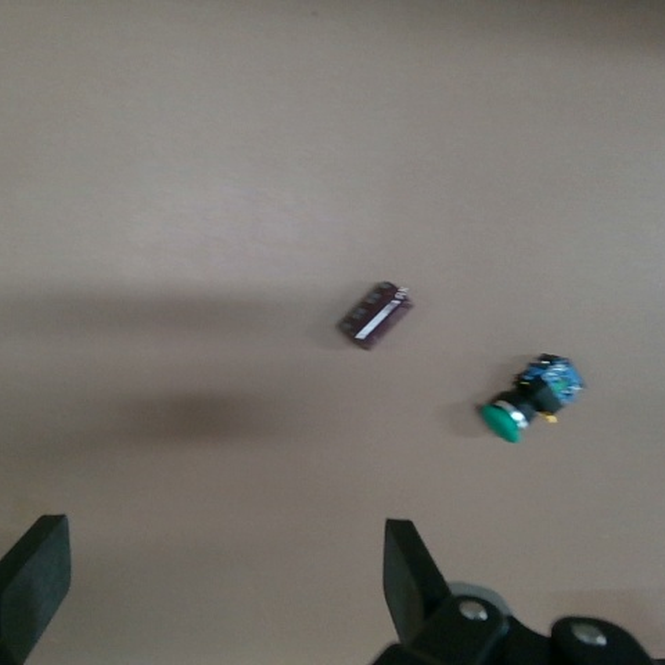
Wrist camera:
left/right shift for the small dark purple block located at <388, 304>: 4.2 inches right
wrist cam up-down from the gripper's centerline to the small dark purple block located at <388, 304>: 2.1 inches up
gripper advance to level with the small dark purple block located at <388, 304>: 10.2 inches
